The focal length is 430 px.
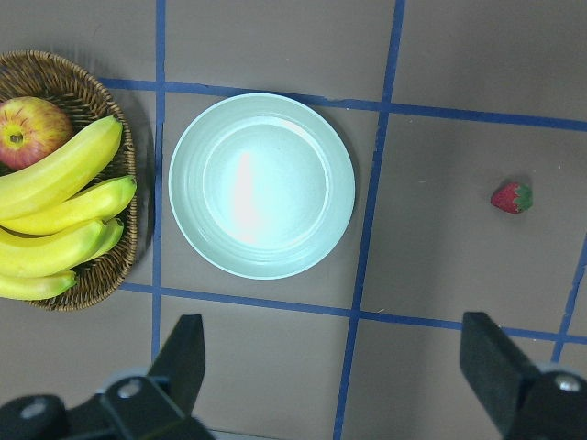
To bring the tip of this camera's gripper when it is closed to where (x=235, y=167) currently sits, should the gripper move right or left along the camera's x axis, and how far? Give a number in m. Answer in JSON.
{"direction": "left", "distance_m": 0.082}

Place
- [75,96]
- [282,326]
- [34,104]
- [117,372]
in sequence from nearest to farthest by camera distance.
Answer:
[34,104] → [75,96] → [282,326] → [117,372]

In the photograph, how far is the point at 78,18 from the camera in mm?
442

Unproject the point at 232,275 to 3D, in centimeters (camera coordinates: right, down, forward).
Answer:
(-8.0, 6.6, 50.2)

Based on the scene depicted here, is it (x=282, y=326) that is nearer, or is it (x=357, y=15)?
(x=357, y=15)

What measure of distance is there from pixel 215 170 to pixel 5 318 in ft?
1.13

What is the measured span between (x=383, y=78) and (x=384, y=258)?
0.19 m

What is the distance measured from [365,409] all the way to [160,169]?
0.38m

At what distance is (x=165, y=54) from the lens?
17.53 inches

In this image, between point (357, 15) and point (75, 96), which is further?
point (75, 96)

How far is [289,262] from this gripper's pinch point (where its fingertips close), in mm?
317

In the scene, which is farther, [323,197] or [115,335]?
[115,335]

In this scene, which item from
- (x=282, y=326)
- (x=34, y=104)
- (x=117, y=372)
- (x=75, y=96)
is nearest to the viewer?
(x=34, y=104)

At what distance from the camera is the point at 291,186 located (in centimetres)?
46.4

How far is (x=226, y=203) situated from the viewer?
0.47m

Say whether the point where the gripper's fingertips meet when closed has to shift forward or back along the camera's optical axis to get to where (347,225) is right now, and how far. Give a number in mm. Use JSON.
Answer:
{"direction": "forward", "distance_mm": 295}

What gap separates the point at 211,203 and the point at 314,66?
0.595 feet

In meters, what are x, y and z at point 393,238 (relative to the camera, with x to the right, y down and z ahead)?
(0.103, 0.022, 0.477)

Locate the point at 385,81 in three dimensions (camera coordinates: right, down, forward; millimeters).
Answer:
(86, -140, 436)

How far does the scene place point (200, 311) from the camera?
51.7cm

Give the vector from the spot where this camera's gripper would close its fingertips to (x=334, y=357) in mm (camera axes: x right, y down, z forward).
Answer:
(29, 129, 361)

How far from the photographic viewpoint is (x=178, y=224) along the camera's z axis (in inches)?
18.04

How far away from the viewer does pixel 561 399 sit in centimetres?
9.3

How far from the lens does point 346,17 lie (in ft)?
1.39

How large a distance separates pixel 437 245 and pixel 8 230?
45.7 cm

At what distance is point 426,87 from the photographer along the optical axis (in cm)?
43.5

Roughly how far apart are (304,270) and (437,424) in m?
0.26
